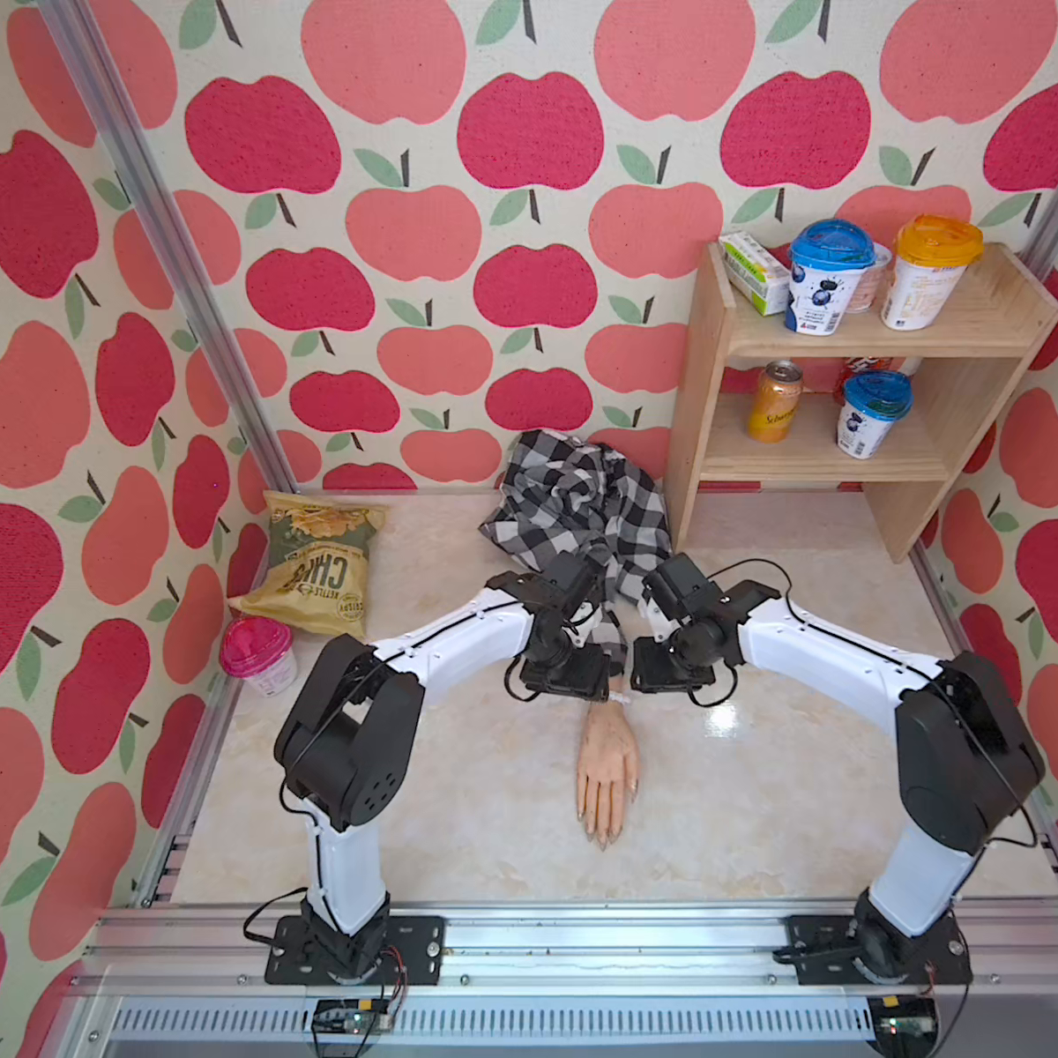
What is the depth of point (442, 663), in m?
0.549
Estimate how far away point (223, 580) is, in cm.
105.5
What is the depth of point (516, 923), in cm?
79.2
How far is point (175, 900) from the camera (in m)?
0.804
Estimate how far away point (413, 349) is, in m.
1.039
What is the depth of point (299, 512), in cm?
108.9
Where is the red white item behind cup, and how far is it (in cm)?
(907, 365), 106.5 cm
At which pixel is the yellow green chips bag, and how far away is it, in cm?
(317, 549), 104.1 cm
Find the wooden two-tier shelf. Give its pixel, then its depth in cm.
(987, 323), 82.9 cm
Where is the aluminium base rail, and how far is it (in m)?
(528, 970), 0.752 m
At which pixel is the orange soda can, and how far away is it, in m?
(777, 390), 0.932 m
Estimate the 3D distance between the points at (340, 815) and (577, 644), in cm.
39.6
